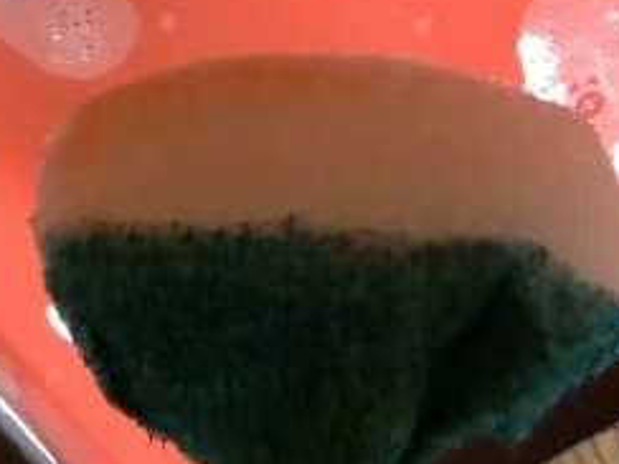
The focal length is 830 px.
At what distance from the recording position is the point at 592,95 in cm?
21.5

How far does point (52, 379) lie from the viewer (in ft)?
0.775

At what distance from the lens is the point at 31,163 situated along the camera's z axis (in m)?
0.211

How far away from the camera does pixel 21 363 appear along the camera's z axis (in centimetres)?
23.3

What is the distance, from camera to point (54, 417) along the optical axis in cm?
24.1

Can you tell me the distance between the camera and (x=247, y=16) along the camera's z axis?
0.202 m

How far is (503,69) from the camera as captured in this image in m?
0.212

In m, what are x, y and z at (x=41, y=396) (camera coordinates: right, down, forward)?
(-0.078, 0.048, 0.238)

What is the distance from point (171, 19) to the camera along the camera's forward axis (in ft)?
0.659

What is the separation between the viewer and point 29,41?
19.9 cm
